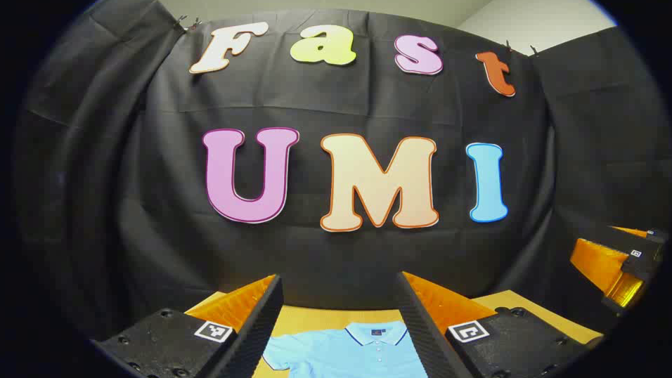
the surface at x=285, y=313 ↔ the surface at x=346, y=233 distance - 344 millimeters
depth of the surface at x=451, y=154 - 600 millimeters
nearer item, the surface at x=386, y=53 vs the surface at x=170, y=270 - the surface at x=170, y=270
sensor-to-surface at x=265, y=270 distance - 597 millimeters
